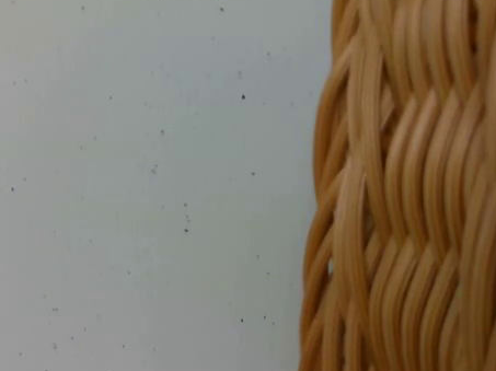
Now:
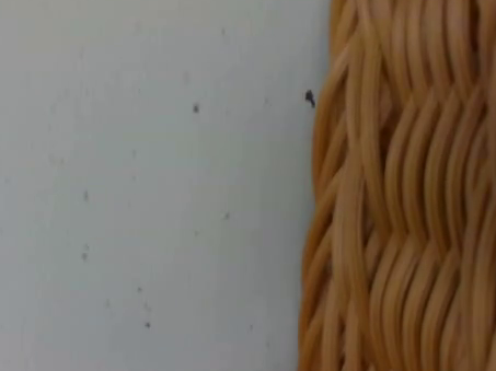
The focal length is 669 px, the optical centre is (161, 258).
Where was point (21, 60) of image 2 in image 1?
[139, 37]
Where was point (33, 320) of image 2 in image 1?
[114, 203]
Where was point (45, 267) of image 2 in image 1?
[128, 171]
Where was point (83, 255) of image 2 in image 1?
[153, 170]
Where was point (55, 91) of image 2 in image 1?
[155, 61]
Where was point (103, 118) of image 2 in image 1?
[182, 85]
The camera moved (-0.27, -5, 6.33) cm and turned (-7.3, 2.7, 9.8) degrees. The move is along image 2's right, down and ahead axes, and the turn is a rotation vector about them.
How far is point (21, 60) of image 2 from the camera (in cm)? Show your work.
Match in image 1: (139, 37)
Lens distortion: small
Without the rotation = (139, 37) rotated by (7.3, -2.7, -9.8) degrees = (58, -53)
Parallax in y = -53 - 60 = -113 px
Pixels from centre = -53 - 258 = -311 px
Depth = (focal length * move down - pixels from centre * move ahead) / parallax = (669 * (-5) - (-311) * 6.33) / (-113) = (-3345 - (-1968.63)) / (-113) = -1376.37 / (-113) = 12.2 cm
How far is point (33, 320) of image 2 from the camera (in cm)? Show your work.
Match in image 1: (114, 203)
Lens distortion: small
Without the rotation = (114, 203) rotated by (7.3, -2.7, -9.8) degrees = (65, 128)
Parallax in y = 128 - 320 = -192 px
Pixels from centre = 128 - 258 = -130 px
Depth = (focal length * move down - pixels from centre * move ahead) / parallax = (669 * (-5) - (-130) * 6.33) / (-192) = (-3345 - (-822.9)) / (-192) = -2522.1 / (-192) = 13.1 cm
